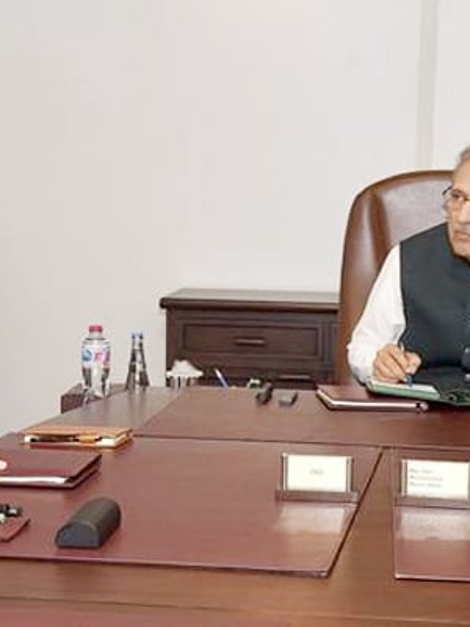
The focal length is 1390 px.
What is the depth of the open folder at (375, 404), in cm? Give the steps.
Edge pixels: (318, 399), (424, 402)
Actual size: about 23.7 cm
Apparent size = sqrt((424 - 318)^2 + (402 - 399)^2) = 106 px
Distance from the camera = focal length * actual size / apparent size = 1390 * 23.7 / 106 = 310.8 cm
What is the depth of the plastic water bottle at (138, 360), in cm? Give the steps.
Edge pixels: (137, 332), (137, 388)
Actual size: about 15.6 cm
Apparent size = 388 - 332 = 56 px
Distance from the camera = focal length * actual size / apparent size = 1390 * 15.6 / 56 = 387.2 cm
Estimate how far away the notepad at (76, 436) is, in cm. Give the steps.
Edge pixels: (21, 435), (131, 438)
Actual size: about 19.9 cm
Apparent size = sqrt((131 - 21)^2 + (438 - 435)^2) = 110 px
Distance from the camera = focal length * actual size / apparent size = 1390 * 19.9 / 110 = 251.5 cm
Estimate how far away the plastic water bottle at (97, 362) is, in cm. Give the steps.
Edge pixels: (95, 324), (95, 399)
Actual size: about 20.4 cm
Apparent size = 399 - 324 = 75 px
Distance from the camera = focal length * actual size / apparent size = 1390 * 20.4 / 75 = 378.1 cm
